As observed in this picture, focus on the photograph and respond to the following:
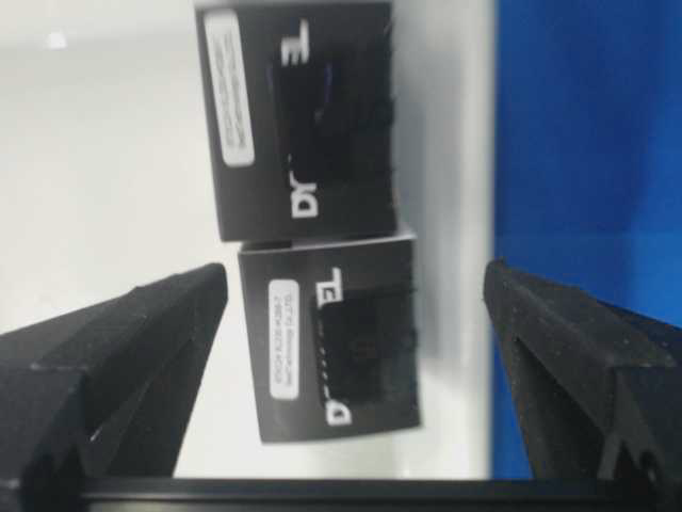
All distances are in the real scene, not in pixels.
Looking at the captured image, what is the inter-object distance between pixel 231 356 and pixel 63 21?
12.5cm

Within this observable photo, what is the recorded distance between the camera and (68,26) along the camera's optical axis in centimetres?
22.5

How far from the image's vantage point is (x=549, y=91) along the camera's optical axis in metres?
0.229

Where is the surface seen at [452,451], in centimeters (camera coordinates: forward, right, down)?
(25.1, 4.2, 6.7)

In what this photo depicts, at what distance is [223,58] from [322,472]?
0.157 m

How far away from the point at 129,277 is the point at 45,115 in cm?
6.2

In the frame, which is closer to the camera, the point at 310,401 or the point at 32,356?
the point at 32,356

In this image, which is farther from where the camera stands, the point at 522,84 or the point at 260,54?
the point at 522,84

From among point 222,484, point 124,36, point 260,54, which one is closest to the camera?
point 222,484

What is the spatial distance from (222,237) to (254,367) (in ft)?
0.125

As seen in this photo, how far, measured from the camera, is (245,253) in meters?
0.183

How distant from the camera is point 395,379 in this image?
195 millimetres

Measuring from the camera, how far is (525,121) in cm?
23.1

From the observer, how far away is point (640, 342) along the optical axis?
9.9cm

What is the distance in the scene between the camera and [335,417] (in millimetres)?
196

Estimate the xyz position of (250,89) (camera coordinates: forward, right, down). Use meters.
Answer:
(0.170, -0.021, -0.043)

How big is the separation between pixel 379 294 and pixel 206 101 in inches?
2.66

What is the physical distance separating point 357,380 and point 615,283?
0.368 ft

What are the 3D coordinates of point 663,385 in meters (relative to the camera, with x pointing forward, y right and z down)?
(0.087, 0.041, 0.015)

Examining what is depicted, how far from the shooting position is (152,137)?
9.28 inches

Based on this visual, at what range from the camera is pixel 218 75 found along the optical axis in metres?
0.168

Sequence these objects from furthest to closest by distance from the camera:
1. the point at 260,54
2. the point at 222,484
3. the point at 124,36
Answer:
the point at 124,36
the point at 260,54
the point at 222,484
